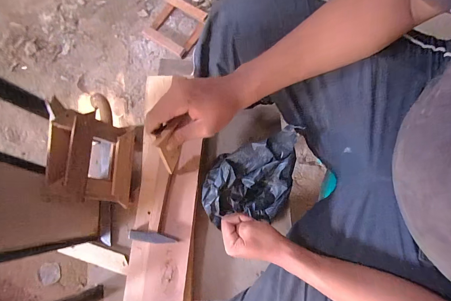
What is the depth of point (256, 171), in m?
0.479
